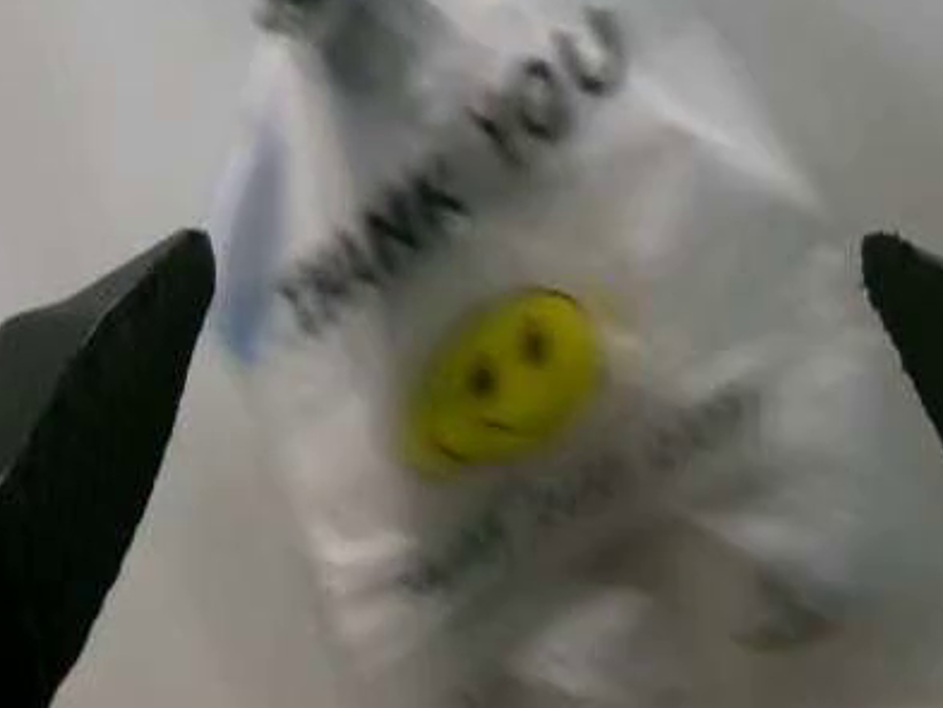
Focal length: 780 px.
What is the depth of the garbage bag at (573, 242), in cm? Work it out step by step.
Actual size ≈ 32.9 cm
Edge pixels: (251, 405), (780, 138)
Size in the image = √((780 - 251)² + (405 - 138)²) = 593 px
Depth = focal length × actual size / size in the image = 780 × 32.9 / 593 = 43.3 cm
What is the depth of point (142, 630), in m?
0.656
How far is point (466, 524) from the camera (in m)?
0.438
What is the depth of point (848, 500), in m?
0.310
